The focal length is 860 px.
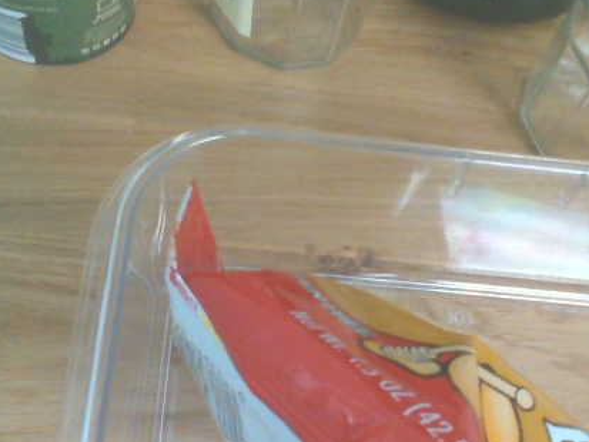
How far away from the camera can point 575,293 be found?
0.35 metres

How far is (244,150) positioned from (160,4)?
141mm

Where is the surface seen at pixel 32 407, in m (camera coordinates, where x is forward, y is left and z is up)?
(0.300, 0.090, -0.064)

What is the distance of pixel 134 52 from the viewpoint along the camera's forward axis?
37.4cm

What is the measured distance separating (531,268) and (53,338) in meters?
0.19

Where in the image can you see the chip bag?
(385, 412)

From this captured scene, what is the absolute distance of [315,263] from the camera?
34.2cm

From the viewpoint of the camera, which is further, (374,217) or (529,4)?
(529,4)

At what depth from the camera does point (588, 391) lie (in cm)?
33.8

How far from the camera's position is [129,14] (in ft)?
1.19

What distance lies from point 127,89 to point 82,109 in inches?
0.84

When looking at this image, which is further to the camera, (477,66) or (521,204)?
(477,66)

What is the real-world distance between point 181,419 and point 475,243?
128 millimetres

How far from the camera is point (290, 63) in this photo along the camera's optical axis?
380mm

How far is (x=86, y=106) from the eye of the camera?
358mm

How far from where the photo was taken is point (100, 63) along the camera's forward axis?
369 millimetres

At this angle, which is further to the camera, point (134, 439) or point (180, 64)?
point (180, 64)

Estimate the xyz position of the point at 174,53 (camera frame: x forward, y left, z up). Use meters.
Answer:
(0.378, 0.053, 0.074)
